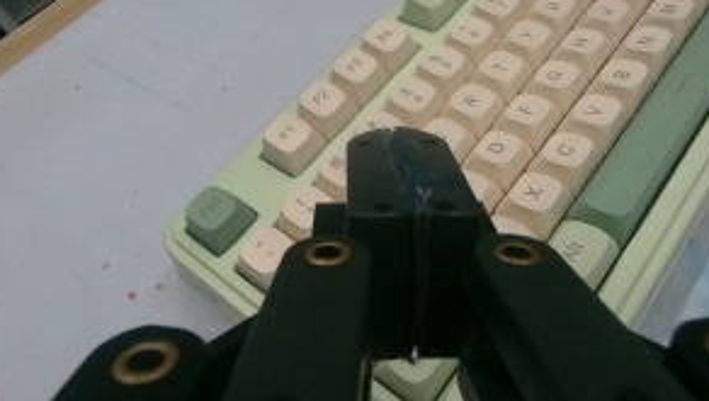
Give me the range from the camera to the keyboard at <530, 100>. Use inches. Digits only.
7.0
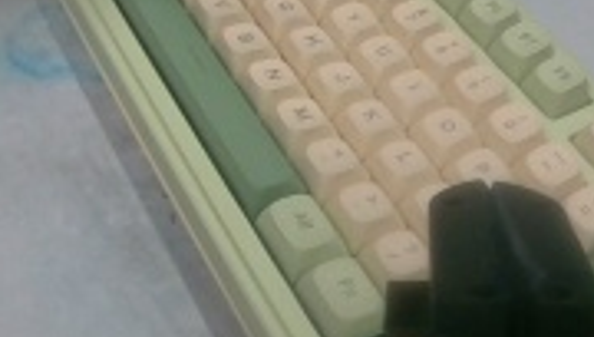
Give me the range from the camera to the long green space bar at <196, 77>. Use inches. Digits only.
9.1
